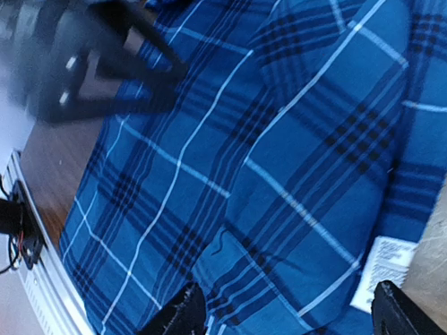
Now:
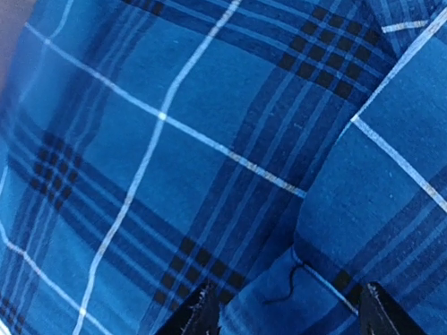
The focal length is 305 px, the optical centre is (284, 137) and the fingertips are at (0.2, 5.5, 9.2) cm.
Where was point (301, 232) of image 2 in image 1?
[226, 215]
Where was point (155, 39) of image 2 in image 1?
[177, 124]
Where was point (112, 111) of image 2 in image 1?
[156, 161]
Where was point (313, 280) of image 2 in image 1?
[232, 240]
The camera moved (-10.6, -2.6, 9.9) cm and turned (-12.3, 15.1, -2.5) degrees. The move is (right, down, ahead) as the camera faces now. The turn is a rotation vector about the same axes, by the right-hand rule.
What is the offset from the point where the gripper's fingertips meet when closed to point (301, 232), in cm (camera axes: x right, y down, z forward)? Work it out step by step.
Match in image 1: (226, 215)
Lens distortion: small
With the camera's turn undone = (226, 215) rotated by (12.3, -15.1, 2.5) degrees = (137, 147)
Parallax in x = 137 − 301 = -164 px
Pixels from centre = 137 − 284 = -147 px
Depth = (focal length × move right − pixels from centre × move ahead) ÷ parallax = (305 × (-10.6) − (-147) × 9.9) ÷ (-164) = (-3233 − (-1455.3)) ÷ (-164) = -1777.7 ÷ (-164) = 10.8 cm
Right of the camera = (x − centre x) × depth ÷ focal length = (301 − 284) × 10.8 ÷ 305 = 0.6 cm
Down from the camera = (y − centre y) × depth ÷ focal length = (232 − 137) × 10.8 ÷ 305 = 3.4 cm
Offset = (right, down, depth) − fingertips = (0.6, 3.4, 10.8) − (0.2, 5.5, 9.2) = (0.4, -2.1, 1.6) cm
Is that point where the fingertips would close? no
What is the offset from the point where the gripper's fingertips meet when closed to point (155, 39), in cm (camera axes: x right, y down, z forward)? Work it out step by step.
Match in image 1: (177, 124)
Lens distortion: large, but it has little effect on this depth
With the camera's turn undone = (177, 124) rotated by (12.3, -15.1, 2.5) degrees = (71, 42)
Parallax in x = 71 − 155 = -84 px
Pixels from centre = 71 − 284 = -213 px
Depth = (focal length × move right − pixels from centre × move ahead) ÷ parallax = (305 × (-10.6) − (-213) × 9.9) ÷ (-84) = (-3233 − (-2108.7)) ÷ (-84) = -1124.3 ÷ (-84) = 13.4 cm
Right of the camera ≈ -6.2 cm
Down from the camera ≈ -4.7 cm
Offset = (right, down, depth) − fingertips = (-6.2, -4.7, 13.4) − (0.2, 5.5, 9.2) = (-6.4, -10.2, 4.2) cm
Is that point where the fingertips would close? no
